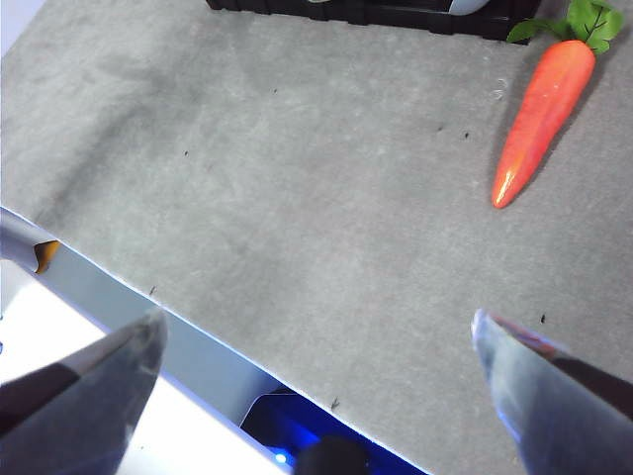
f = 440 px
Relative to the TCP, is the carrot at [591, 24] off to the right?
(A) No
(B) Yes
(B)
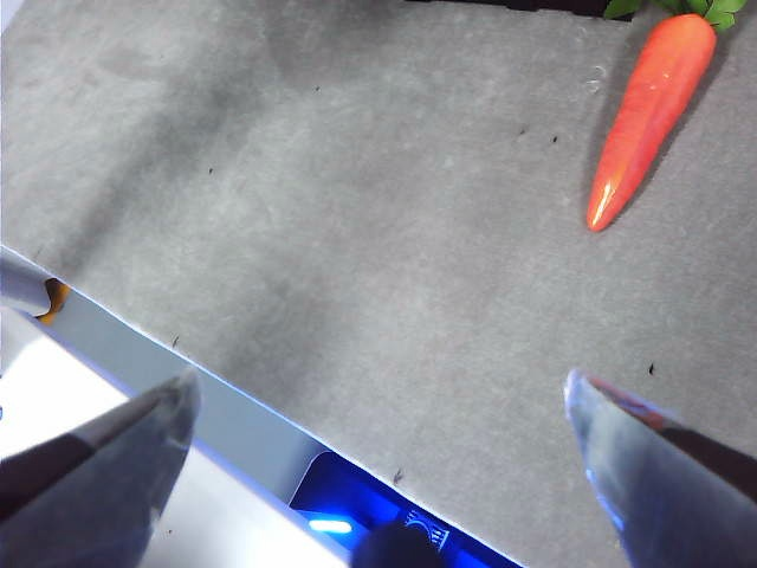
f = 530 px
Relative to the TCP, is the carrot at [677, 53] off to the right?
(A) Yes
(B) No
(A)
